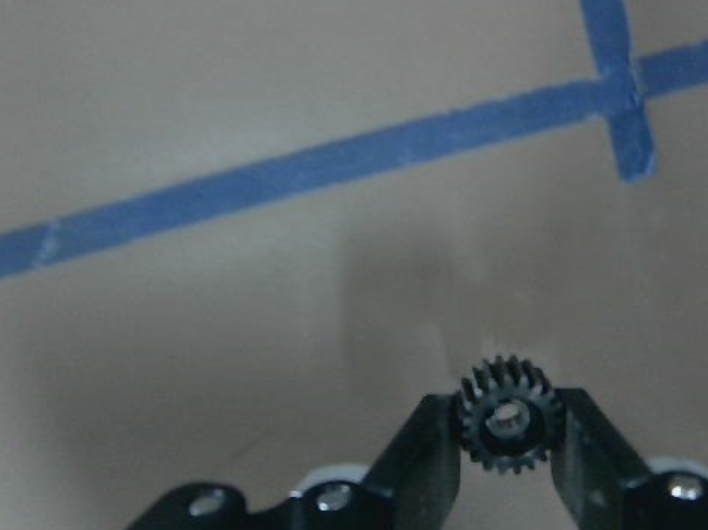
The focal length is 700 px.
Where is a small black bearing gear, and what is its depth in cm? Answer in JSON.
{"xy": [508, 404], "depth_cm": 14.3}
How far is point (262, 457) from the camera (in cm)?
17.6
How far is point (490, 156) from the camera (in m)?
0.17
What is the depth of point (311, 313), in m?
0.17
